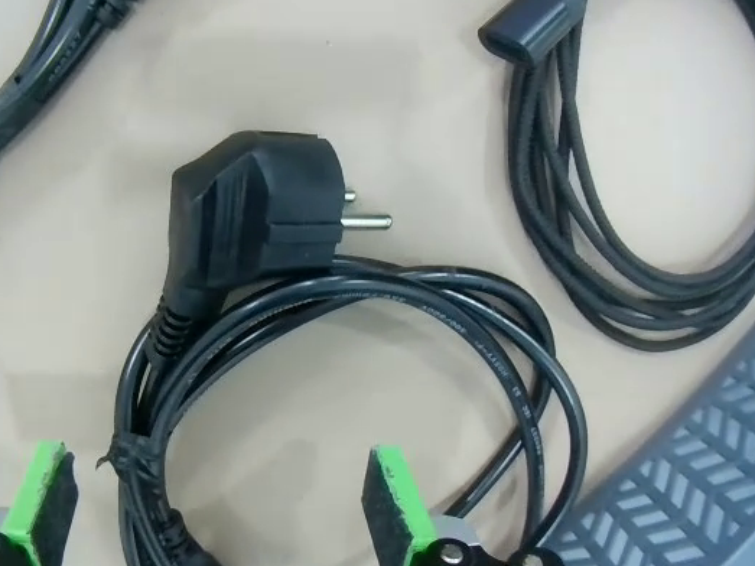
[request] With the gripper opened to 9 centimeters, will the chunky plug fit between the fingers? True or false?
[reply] true
